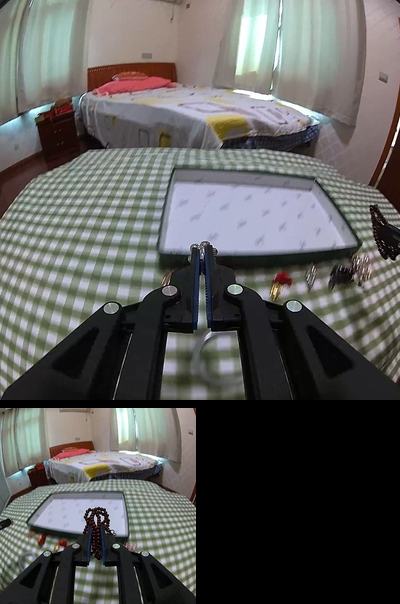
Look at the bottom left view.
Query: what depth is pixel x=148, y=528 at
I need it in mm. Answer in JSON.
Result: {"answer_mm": 245}
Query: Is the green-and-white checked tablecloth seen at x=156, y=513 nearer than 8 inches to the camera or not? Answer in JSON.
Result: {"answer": false}
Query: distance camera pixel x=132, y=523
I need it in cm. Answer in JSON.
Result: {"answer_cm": 27}
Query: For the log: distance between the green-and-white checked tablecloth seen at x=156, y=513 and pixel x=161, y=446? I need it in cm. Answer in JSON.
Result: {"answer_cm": 150}
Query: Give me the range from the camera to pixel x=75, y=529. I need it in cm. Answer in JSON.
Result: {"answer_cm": 27}
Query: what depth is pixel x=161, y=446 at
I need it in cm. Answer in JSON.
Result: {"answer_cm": 101}
